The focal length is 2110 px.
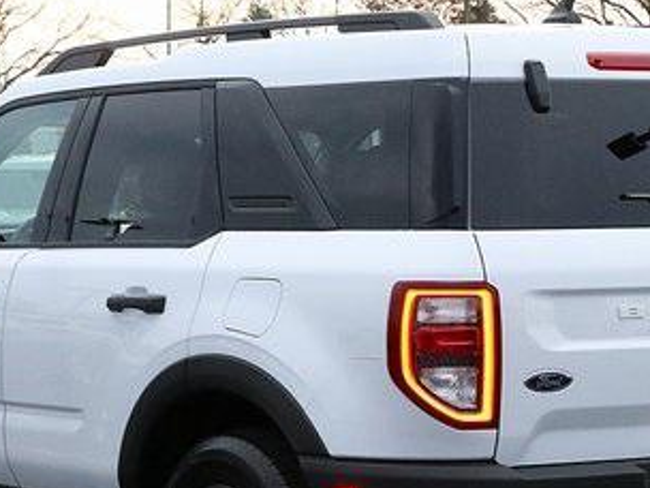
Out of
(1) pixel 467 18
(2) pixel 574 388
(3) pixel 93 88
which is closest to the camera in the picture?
(2) pixel 574 388

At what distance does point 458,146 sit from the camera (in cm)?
527

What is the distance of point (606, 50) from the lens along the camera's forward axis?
5542 mm

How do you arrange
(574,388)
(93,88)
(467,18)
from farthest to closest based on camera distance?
(467,18)
(93,88)
(574,388)

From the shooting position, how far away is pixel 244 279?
5.57 m

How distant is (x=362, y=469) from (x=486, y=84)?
1028mm

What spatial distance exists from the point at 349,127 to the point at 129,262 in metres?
0.87

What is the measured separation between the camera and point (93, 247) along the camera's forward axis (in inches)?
245

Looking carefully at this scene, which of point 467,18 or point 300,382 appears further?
point 467,18

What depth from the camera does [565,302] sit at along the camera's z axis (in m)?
5.19

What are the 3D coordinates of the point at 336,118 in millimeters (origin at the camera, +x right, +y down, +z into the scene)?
(31, -329, 5570)

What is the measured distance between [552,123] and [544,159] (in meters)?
0.11

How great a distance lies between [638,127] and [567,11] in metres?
0.92

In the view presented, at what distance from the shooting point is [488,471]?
5.08 metres

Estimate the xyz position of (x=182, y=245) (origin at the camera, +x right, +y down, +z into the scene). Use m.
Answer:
(-0.40, 0.00, 5.87)

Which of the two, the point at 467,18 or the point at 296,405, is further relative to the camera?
the point at 467,18

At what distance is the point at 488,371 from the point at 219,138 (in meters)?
1.23

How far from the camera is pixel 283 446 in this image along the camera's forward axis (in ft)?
18.1

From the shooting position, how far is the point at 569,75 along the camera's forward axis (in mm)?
5476

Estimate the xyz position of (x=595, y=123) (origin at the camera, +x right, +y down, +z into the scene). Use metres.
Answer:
(0.70, -0.31, 5.46)

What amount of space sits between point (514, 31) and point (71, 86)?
1.70 metres

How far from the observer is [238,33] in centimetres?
621

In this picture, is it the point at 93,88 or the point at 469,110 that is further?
the point at 93,88
